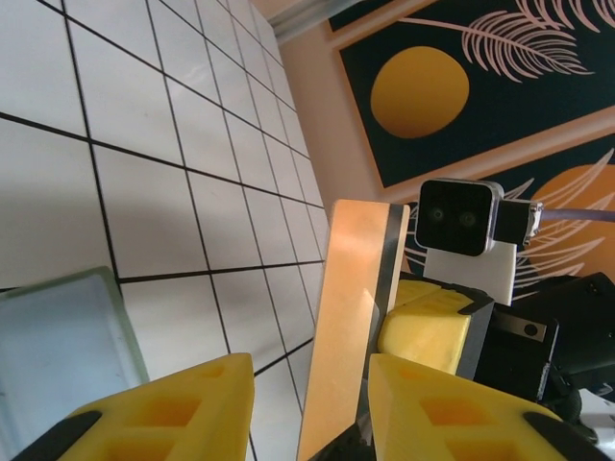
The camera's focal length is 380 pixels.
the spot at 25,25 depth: 24.1cm
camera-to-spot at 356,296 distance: 12.9cm
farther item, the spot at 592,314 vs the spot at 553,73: The spot at 553,73
